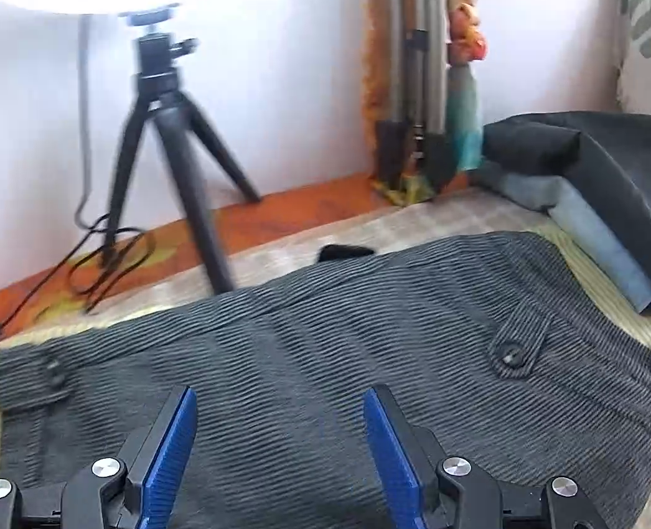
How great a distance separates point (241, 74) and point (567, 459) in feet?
1.16

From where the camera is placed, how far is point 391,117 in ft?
1.14

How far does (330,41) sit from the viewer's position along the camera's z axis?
309mm

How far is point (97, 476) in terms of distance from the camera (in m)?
0.06

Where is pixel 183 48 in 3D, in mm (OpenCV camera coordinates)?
(-87, -142, 208)

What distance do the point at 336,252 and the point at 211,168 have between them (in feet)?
0.50

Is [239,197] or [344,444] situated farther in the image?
[239,197]

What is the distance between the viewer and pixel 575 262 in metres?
0.29

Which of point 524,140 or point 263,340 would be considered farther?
point 524,140

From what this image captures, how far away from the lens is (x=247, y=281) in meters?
0.27

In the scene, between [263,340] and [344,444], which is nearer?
[344,444]

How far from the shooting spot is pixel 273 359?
197mm

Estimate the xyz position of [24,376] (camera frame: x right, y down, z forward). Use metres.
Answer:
(-0.172, 0.063, 0.164)

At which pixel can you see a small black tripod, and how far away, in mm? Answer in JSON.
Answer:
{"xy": [192, 185], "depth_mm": 223}

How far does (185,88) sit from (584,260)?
1.247ft

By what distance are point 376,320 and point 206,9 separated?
26.6 centimetres

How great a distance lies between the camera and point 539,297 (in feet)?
0.78

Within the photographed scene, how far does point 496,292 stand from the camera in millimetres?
237

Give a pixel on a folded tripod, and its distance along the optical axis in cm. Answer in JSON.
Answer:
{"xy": [412, 61], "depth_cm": 30.6}
